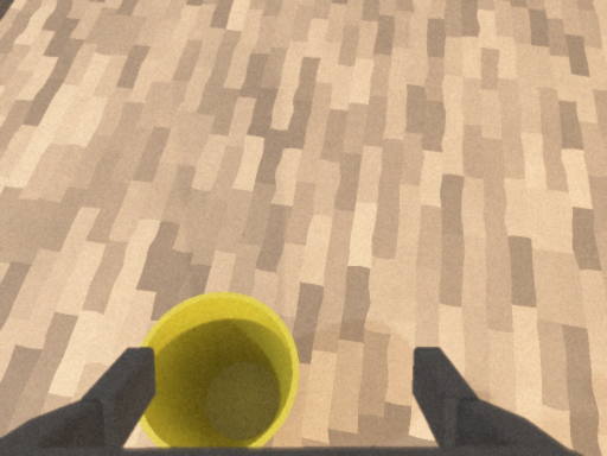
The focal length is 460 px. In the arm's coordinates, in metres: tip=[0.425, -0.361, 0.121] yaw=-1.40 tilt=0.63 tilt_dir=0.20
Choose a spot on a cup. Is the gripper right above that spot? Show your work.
Cup: pixel (219, 373)
Spot straight below the gripper: (291, 401)
Gap right in the picture: about -0.052 m
Gap up in the picture: about 0.030 m
Picture right, in the arm's axes = (cos(yaw), sin(yaw)) = (cos(-1.40), sin(-1.40)) = (0.170, -0.985)
Picture up, in the arm's axes = (-sin(yaw), cos(yaw)) = (0.985, 0.170)
Move = gap right * picture right + gap up * picture up = -0.052 * (0.170, -0.985) + 0.030 * (0.985, 0.170) = (0.021, 0.056) m
Target = tip + move = (0.425, -0.361) + (0.021, 0.056) = (0.446, -0.305) m
Length of the move = sqrt(0.021^2 + 0.056^2) = 0.060 m
Lined up (within 0.02 m)? 0.060 >= 0.02, so no
